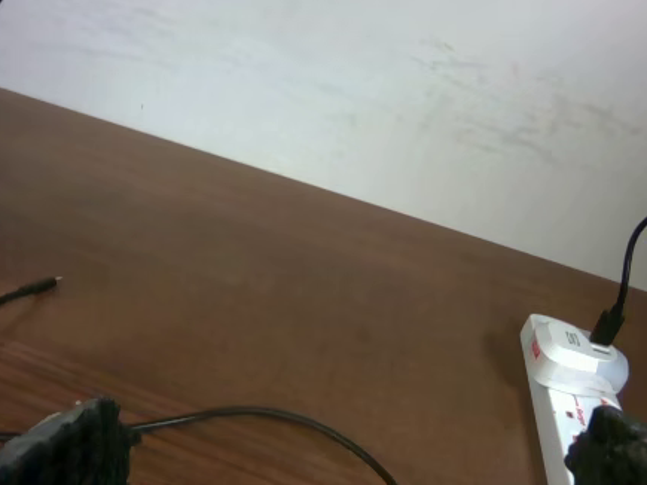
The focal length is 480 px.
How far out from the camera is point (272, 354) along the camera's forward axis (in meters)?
0.353

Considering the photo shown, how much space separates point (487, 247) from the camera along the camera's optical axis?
0.603 m

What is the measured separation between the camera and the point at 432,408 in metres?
0.340

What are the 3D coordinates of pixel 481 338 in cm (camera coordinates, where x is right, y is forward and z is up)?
(14.3, 42.7, -8.7)

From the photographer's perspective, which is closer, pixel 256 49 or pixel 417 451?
pixel 417 451

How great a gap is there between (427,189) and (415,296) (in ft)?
0.639

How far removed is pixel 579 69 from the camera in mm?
512

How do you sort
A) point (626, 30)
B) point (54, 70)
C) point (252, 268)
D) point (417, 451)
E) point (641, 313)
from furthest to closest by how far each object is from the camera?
1. point (54, 70)
2. point (641, 313)
3. point (626, 30)
4. point (252, 268)
5. point (417, 451)

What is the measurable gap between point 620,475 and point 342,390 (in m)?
0.269

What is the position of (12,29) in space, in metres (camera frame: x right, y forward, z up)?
(-0.390, 0.635, 0.269)

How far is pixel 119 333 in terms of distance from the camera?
338 millimetres

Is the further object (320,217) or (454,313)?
(320,217)

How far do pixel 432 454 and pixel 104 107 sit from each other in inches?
23.24

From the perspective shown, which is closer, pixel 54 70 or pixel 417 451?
pixel 417 451

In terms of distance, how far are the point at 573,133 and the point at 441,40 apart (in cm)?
18.7

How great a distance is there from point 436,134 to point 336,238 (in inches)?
7.15

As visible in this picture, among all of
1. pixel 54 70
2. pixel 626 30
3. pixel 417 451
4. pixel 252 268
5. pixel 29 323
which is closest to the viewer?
pixel 417 451

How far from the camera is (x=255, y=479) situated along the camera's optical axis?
0.870 ft

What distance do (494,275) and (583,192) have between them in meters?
0.160

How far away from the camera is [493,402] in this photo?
35.8 cm

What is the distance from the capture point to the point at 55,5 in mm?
610

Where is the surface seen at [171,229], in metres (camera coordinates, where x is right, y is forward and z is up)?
(-0.143, 0.468, 0.012)

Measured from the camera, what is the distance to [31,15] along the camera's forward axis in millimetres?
622
